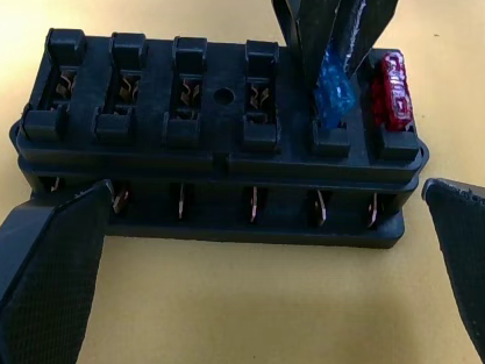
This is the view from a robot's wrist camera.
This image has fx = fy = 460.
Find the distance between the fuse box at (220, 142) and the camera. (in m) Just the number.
0.103
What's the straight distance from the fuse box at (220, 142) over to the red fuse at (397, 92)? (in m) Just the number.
0.042
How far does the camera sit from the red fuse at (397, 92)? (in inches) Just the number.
4.1
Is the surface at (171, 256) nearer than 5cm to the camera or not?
No.
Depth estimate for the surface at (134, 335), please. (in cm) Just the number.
10.8
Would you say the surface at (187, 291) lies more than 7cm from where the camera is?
Yes.
